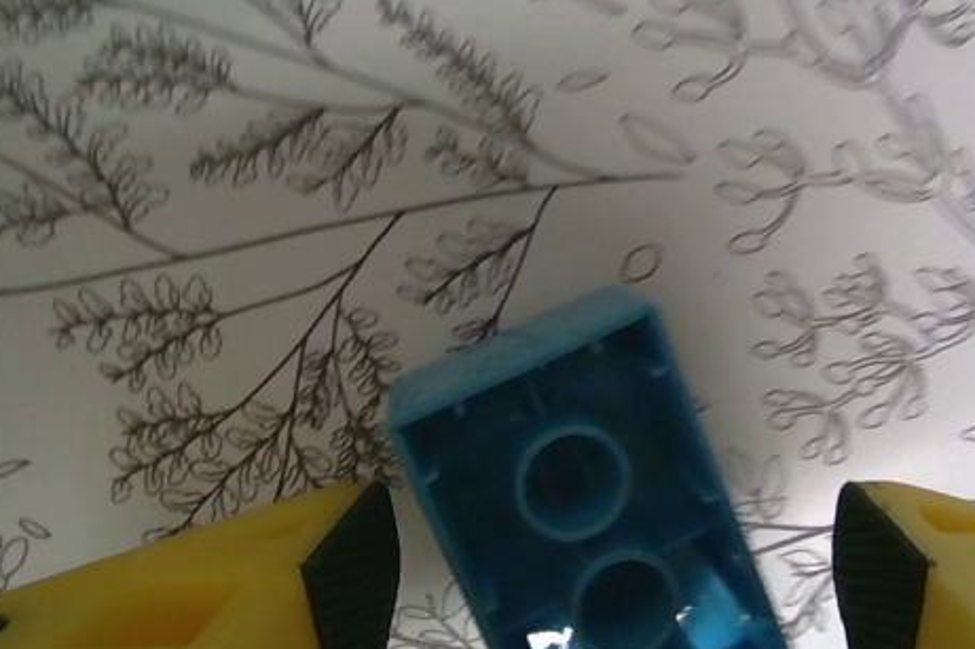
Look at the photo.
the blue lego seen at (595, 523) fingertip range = 0.3 cm.
